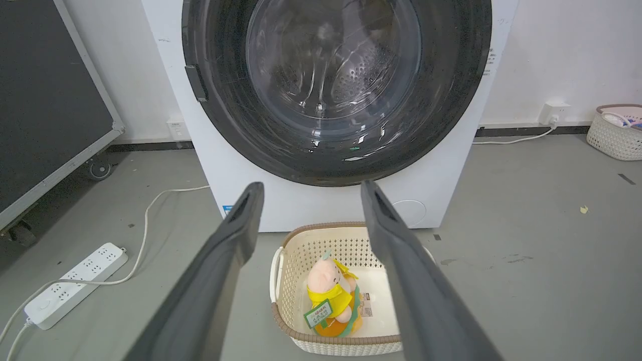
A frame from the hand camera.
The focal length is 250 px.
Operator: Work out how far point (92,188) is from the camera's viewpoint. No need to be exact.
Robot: 100 cm
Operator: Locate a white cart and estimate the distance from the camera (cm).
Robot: I don't see a white cart.
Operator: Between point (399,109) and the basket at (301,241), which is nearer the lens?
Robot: Point (399,109)
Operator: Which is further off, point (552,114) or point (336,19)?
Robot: Point (552,114)
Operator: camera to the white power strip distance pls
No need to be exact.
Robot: 62 cm
